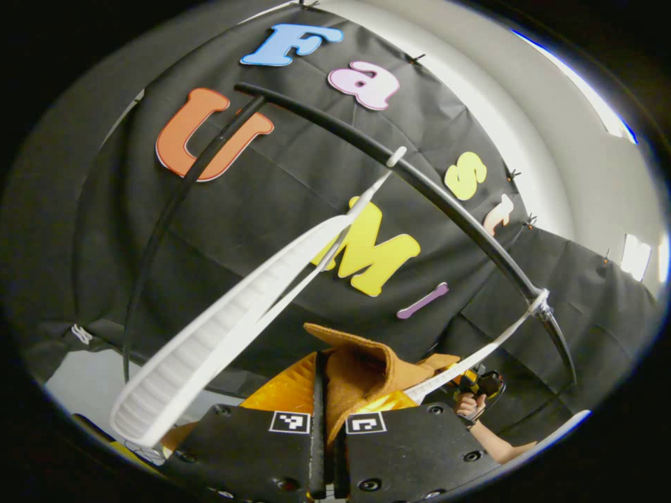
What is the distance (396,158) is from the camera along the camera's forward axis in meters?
0.16

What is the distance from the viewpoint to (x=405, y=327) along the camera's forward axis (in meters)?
0.91

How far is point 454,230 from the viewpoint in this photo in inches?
31.54

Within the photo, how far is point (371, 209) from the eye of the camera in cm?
65.9

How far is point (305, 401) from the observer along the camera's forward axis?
0.07m

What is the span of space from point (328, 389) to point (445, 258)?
0.88 metres

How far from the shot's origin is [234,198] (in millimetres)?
537

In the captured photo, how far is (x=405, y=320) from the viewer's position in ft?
2.92

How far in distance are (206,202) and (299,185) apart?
259 mm

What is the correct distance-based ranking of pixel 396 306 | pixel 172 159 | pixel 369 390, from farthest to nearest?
pixel 396 306, pixel 172 159, pixel 369 390

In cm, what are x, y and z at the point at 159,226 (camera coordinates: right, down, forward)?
(-21.5, -3.7, 21.0)

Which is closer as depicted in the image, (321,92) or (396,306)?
(321,92)

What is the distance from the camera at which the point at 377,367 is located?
0.329ft

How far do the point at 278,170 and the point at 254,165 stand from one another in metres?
0.07

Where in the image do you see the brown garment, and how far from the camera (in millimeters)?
(361,369), 98 millimeters

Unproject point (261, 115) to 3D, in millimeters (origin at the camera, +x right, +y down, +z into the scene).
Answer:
(-197, -420, 477)

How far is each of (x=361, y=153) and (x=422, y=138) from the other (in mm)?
247

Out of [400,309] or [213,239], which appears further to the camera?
[400,309]
